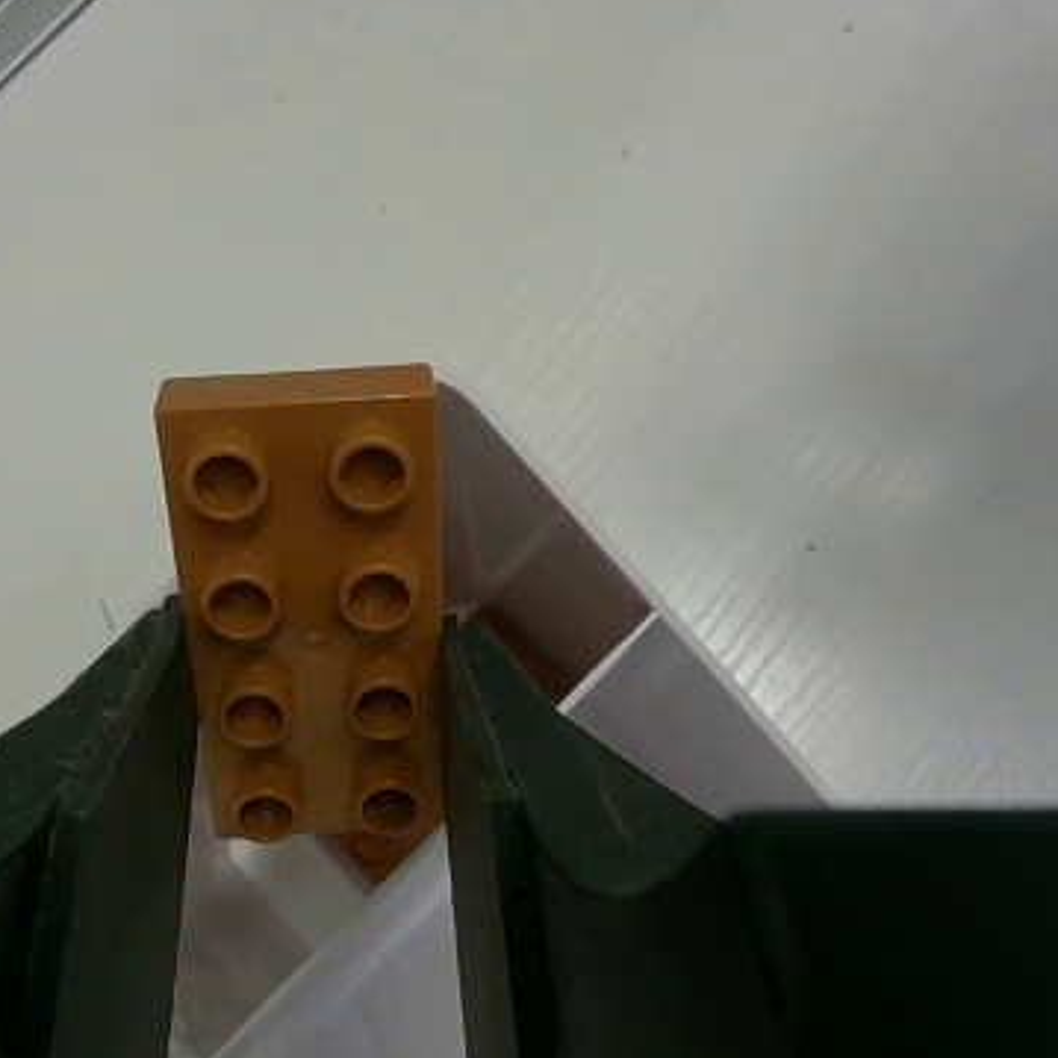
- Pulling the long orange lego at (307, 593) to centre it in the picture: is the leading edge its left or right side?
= right
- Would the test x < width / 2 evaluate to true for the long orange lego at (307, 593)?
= yes
